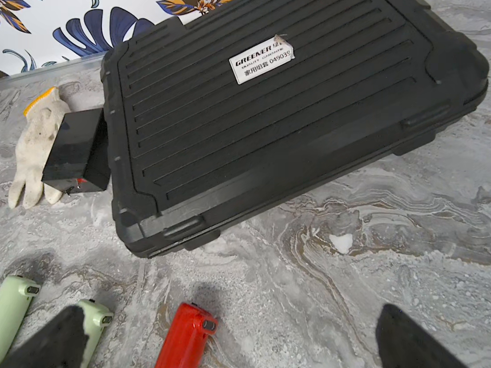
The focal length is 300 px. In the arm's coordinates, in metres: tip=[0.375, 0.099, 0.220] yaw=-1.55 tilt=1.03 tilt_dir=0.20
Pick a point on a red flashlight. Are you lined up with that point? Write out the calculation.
Red flashlight: pixel (194, 324)
Going straight down, the gripper lands at: (298, 340)
Gap right in the image ≈ -0.088 m
Gap up in the image ≈ 0.011 m
Image right, in the arm's axes = (cos(yaw), sin(yaw)) = (cos(-1.55), sin(-1.55)) = (0.021, -1.000)
Image up, in the arm's axes = (-sin(yaw), cos(yaw)) = (1.000, 0.021)
Move = gap right × image right + gap up × image up = -0.088 × (0.021, -1.000) + 0.011 × (1.000, 0.021) = (0.009, 0.088) m
Goal = tip + move = (0.375, 0.099) + (0.009, 0.088) = (0.384, 0.187) m
Distance to move = √(0.009² + 0.088²) = 0.088 m
Lined up (within 0.02 m)? 0.088 ≥ 0.02, so no
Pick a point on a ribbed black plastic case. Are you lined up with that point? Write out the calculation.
Ribbed black plastic case: pixel (217, 146)
Going straight down, the gripper lands at: (298, 340)
Gap right in the image ≈ -0.054 m
Gap up in the image ≈ 0.149 m
Image right, in the arm's axes = (cos(yaw), sin(yaw)) = (cos(-1.55), sin(-1.55)) = (0.021, -1.000)
Image up, in the arm's axes = (-sin(yaw), cos(yaw)) = (1.000, 0.021)
Move = gap right × image right + gap up × image up = -0.054 × (0.021, -1.000) + 0.149 × (1.000, 0.021) = (0.148, 0.057) m
Goal = tip + move = (0.375, 0.099) + (0.148, 0.057) = (0.523, 0.156) m
Distance to move = √(0.148² + 0.057²) = 0.159 m
Lined up (within 0.02 m)? 0.159 ≥ 0.02, so no
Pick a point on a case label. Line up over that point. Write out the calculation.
Case label: pixel (271, 54)
Going straight down, the gripper lands at: (298, 340)
Gap right in the image ≈ 0.004 m
Gap up in the image ≈ 0.246 m
Image right, in the arm's axes = (cos(yaw), sin(yaw)) = (cos(-1.55), sin(-1.55)) = (0.021, -1.000)
Image up, in the arm's axes = (-sin(yaw), cos(yaw)) = (1.000, 0.021)
Move = gap right × image right + gap up × image up = 0.004 × (0.021, -1.000) + 0.246 × (1.000, 0.021) = (0.246, 0.001) m
Goal = tip + move = (0.375, 0.099) + (0.246, 0.001) = (0.621, 0.100) m
Distance to move = √(0.246² + 0.001²) = 0.246 m
Lined up before moving (within 0.02 m)? 0.246 ≥ 0.02, so no
